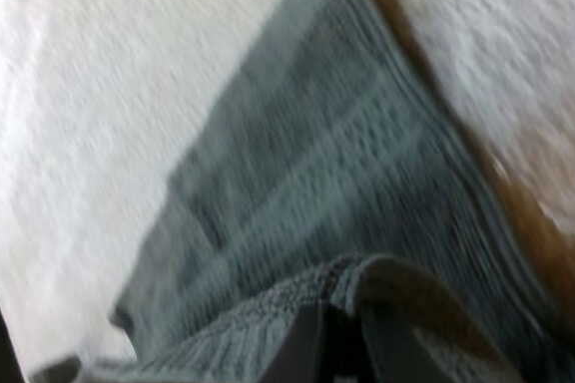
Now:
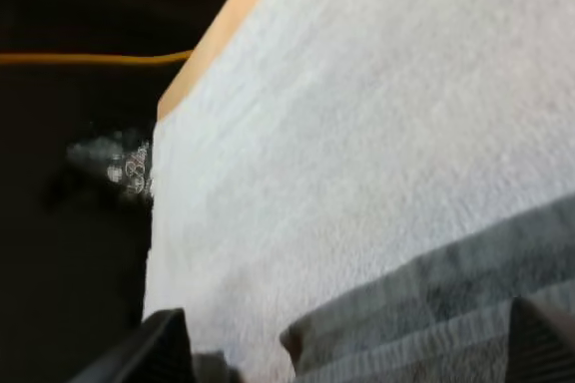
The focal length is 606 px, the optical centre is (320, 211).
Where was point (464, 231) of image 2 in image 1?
[192, 133]
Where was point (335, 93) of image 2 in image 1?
[57, 43]
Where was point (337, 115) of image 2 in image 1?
[66, 65]
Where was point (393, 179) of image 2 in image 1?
[127, 108]
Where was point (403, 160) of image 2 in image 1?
[128, 86]
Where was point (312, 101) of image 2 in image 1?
[43, 60]
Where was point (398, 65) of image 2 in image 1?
out of view
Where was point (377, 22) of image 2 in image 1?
out of view
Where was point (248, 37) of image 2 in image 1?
out of view
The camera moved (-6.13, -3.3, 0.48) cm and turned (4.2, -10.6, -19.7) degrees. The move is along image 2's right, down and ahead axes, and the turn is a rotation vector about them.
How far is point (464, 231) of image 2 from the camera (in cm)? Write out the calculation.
Same point in image 1: (192, 133)
Lens distortion: small
Without the rotation = (192, 133) rotated by (-4.2, 10.6, 19.7) degrees = (330, 159)
Shift in x = 330 - 464 = -134 px
Pixels from centre = 330 - 320 = 10 px
Depth = (focal length * move right - pixels from centre * move ahead) / shift = (606 * (-6.13) - 10 * 0.48) / (-134) = (-3714.78 - 4.8) / (-134) = -3719.58 / (-134) = 27.8 cm
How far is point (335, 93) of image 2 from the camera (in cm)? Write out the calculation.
Same point in image 1: (57, 43)
Lens distortion: small
Without the rotation = (57, 43) rotated by (-4.2, 10.6, 19.7) degrees = (242, 42)
Shift in x = 242 - 335 = -93 px
Pixels from centre = 242 - 320 = -78 px
Depth = (focal length * move right - pixels from centre * move ahead) / shift = (606 * (-6.13) - (-78) * 0.48) / (-93) = (-3714.78 - (-37.44)) / (-93) = -3677.34 / (-93) = 39.5 cm
